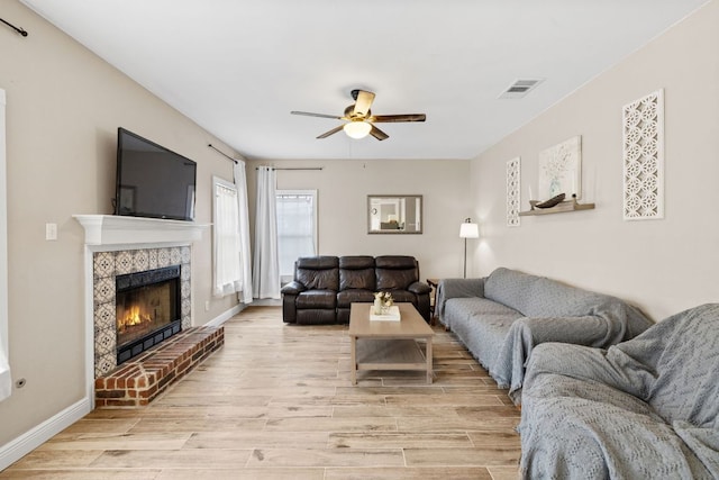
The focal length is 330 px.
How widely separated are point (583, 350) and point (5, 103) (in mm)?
3519

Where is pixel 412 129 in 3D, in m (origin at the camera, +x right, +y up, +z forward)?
(0.67, 1.39, 4.19)

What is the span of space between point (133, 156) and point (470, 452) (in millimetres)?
3175

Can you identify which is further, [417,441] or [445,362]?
[445,362]

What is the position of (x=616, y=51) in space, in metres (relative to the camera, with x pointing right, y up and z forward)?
(1.84, 1.35, 2.38)

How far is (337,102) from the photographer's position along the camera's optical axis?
10.8 ft

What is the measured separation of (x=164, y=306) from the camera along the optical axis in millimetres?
3438

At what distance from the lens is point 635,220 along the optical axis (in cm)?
241

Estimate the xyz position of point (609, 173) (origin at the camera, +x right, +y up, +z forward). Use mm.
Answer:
(2001, 531, 2662)

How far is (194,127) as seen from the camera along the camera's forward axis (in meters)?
3.97

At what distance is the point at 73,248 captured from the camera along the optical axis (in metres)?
2.28

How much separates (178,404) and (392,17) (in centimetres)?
307

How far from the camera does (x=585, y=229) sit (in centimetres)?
293

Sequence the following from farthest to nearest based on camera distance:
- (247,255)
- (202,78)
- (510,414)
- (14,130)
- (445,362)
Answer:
(247,255), (445,362), (202,78), (510,414), (14,130)

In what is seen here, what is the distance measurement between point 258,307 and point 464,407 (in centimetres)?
413

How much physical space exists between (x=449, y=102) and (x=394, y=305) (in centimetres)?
232

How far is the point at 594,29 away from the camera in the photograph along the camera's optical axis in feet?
7.00

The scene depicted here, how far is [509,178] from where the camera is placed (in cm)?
440

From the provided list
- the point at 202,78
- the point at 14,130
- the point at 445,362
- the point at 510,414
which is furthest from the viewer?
the point at 445,362

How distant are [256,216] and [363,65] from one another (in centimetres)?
372

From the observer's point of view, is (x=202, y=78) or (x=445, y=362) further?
(x=445, y=362)

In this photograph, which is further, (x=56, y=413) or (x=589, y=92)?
(x=589, y=92)

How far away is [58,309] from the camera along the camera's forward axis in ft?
7.11
